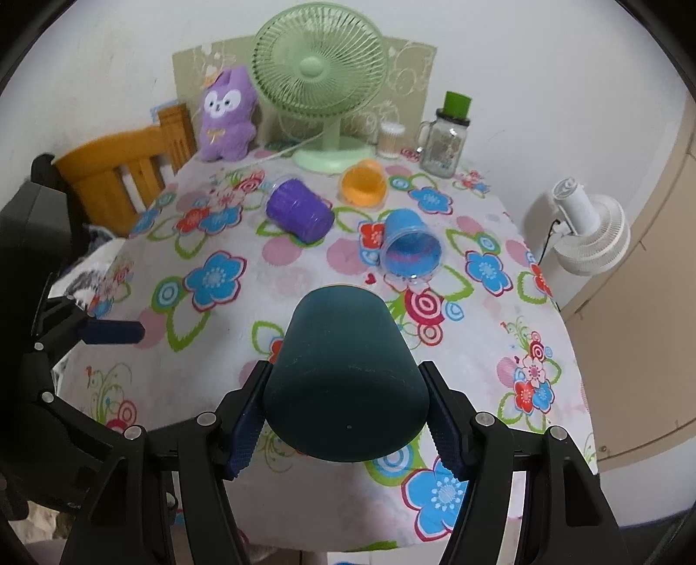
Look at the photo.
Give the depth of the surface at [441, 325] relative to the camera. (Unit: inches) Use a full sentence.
Looking through the camera, the surface at [441, 325] is about 11.6 inches away.
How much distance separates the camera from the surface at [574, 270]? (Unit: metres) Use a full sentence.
The camera is separated from the surface at [574, 270] by 0.562 metres.
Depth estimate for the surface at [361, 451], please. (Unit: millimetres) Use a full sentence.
Looking through the camera, the surface at [361, 451] is about 92 millimetres away.
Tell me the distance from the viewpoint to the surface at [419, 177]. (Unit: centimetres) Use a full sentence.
The z-distance from the camera to the surface at [419, 177] is 49.9 centimetres.
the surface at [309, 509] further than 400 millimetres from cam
No.
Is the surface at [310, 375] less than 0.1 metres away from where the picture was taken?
Yes.
